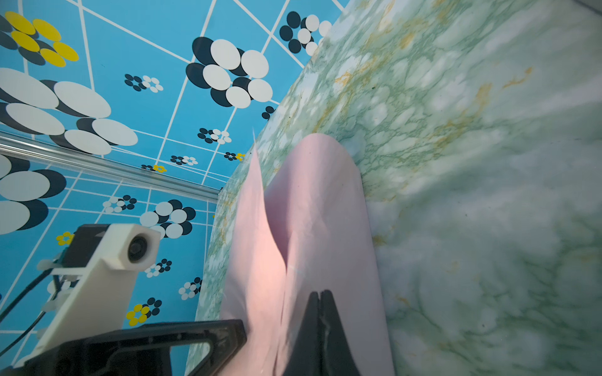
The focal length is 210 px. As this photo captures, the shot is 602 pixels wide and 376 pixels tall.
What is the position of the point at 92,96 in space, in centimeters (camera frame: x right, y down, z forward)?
(-50.7, -18.1, 46.9)

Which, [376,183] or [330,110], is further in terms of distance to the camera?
[330,110]

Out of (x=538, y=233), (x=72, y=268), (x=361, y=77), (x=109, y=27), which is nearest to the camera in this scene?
(x=538, y=233)

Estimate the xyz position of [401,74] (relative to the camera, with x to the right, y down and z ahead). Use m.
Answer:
(0.075, -0.094, 0.194)

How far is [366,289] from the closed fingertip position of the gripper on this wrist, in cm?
5.6

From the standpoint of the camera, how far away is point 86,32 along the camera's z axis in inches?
14.67

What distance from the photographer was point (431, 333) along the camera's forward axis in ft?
0.400

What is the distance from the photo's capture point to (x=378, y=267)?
16.0cm

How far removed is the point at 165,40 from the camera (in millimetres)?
392

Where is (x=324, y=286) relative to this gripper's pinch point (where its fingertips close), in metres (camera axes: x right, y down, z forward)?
(0.004, 0.002, 0.020)

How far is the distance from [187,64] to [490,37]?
0.501 m

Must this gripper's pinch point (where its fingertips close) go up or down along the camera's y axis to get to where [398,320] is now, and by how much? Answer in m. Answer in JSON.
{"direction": "down", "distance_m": 0.035}

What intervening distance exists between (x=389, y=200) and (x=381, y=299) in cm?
6.8

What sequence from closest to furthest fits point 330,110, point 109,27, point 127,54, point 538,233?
1. point 538,233
2. point 330,110
3. point 109,27
4. point 127,54

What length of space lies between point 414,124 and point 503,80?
5.6cm

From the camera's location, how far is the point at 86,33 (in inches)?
14.76

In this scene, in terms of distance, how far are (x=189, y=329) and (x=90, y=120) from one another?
0.660 m

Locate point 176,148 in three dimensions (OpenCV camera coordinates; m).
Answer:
(-0.419, -0.095, 0.614)

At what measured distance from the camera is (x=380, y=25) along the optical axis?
0.788 ft

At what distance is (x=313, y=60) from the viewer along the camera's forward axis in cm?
37.0

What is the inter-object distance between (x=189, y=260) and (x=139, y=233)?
0.612 metres

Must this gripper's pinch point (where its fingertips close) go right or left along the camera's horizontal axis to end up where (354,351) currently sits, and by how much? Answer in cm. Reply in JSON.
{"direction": "right", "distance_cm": 2.0}

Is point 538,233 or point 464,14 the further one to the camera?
point 464,14

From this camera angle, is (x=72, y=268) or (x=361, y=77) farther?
(x=361, y=77)

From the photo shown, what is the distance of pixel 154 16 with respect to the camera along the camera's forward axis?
1.185 feet

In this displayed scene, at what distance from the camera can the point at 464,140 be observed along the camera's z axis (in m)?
0.135

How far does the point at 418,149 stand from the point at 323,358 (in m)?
0.143
